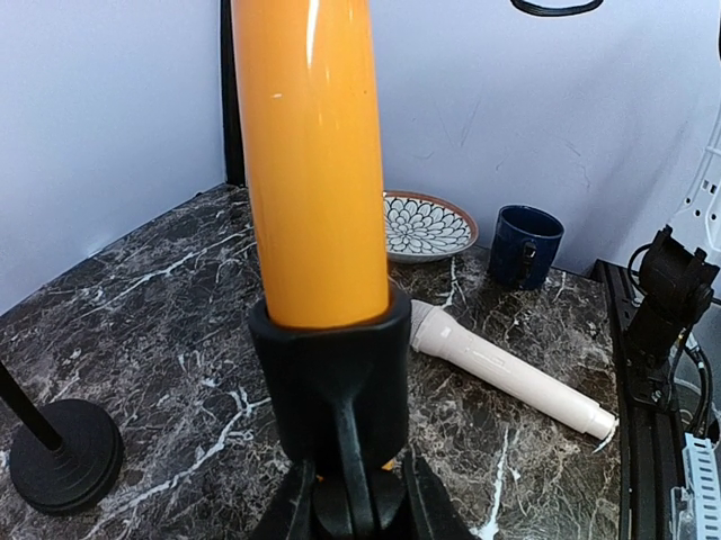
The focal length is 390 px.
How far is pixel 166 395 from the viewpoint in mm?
311

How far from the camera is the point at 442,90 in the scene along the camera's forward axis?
54.9 centimetres

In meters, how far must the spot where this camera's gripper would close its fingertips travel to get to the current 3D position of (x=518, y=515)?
0.225

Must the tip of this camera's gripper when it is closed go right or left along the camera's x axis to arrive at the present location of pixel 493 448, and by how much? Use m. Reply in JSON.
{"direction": "right", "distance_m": 0.116}

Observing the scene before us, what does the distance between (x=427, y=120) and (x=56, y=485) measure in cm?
65.8

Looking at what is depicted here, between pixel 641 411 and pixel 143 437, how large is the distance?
0.473 metres

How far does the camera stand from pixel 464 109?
1.803 feet

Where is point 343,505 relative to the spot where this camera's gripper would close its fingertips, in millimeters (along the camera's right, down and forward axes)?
(-4, -4, -21)

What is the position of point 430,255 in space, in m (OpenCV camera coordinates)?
(0.100, -0.020, 0.476)

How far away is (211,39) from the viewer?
1.991ft

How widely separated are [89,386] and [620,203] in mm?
743

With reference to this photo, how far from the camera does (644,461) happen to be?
25.3 cm

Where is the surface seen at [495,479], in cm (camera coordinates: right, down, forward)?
(11.3, 16.3, 25.8)

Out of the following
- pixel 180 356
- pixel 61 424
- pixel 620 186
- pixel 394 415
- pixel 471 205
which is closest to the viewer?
pixel 394 415

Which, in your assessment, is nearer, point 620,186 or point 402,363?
point 402,363

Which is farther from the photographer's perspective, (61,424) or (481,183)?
(481,183)

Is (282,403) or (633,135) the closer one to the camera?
(282,403)

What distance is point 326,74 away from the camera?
0.211ft

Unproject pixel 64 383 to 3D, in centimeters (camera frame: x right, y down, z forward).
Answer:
(-28.6, 11.1, 30.1)

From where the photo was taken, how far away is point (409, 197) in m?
0.633

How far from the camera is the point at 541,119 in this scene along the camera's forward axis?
504 mm

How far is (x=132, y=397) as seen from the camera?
0.994 feet

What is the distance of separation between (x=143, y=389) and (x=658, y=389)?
52.4cm

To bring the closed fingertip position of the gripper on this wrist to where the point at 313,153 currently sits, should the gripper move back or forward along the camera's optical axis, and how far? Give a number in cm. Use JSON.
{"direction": "back", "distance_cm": 2.4}

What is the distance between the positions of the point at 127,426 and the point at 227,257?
10.98 inches

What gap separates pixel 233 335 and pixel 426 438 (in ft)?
0.707

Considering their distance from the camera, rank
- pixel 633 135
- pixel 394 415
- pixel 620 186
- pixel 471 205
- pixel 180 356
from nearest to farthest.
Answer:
pixel 394 415
pixel 180 356
pixel 633 135
pixel 620 186
pixel 471 205
